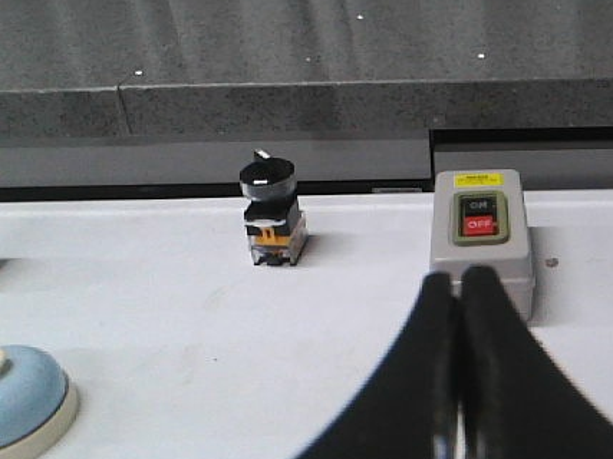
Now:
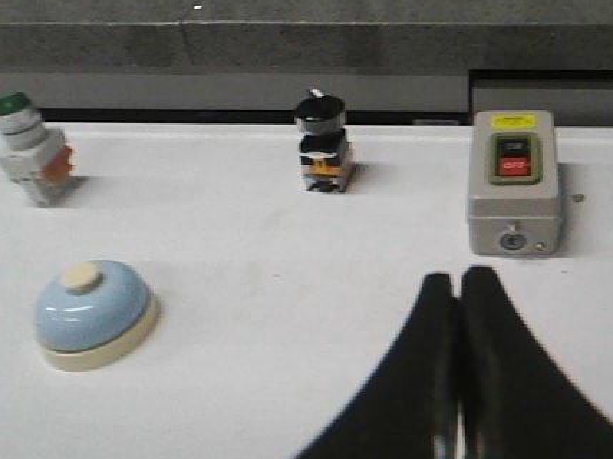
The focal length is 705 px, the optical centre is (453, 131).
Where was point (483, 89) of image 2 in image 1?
[445, 152]
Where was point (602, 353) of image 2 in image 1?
hidden
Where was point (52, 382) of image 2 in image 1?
out of view
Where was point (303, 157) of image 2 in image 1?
[249, 226]
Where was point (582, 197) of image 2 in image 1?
[555, 261]
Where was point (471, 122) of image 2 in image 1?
[433, 186]
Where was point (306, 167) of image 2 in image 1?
[252, 237]
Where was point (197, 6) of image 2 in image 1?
[138, 72]
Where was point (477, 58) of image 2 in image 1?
[437, 117]
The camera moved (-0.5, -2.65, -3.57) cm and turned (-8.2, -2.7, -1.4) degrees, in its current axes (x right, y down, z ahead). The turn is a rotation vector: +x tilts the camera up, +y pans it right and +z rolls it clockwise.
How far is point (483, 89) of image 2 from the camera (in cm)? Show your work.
In image 1: (445, 152)
Lens distortion: small
Corrected for the turn = (445, 152) rotated by (8.2, 2.7, 1.4) degrees = (479, 51)
Shift in y = 51 − 89 = -38 px
Pixels from centre = 51 − 131 = -80 px
Depth = (focal length × move down − pixels from centre × move ahead) ÷ shift = (705 × (-2.65) − (-80) × (-3.57)) ÷ (-38) = (-1868.25 − 285.6) ÷ (-38) = -2153.85 ÷ (-38) = 56.7 cm
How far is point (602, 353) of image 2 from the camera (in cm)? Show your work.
In image 1: hidden, so can't triangulate
Depth by eye ≈ 39.3 cm
